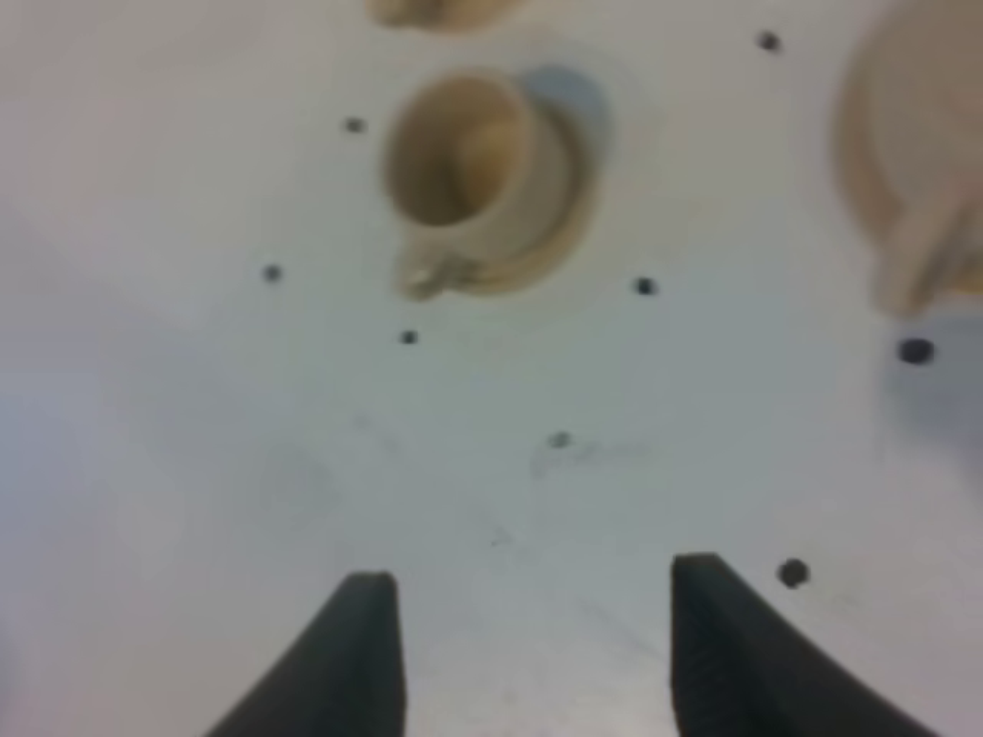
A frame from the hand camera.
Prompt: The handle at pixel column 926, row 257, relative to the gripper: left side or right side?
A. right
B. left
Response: A

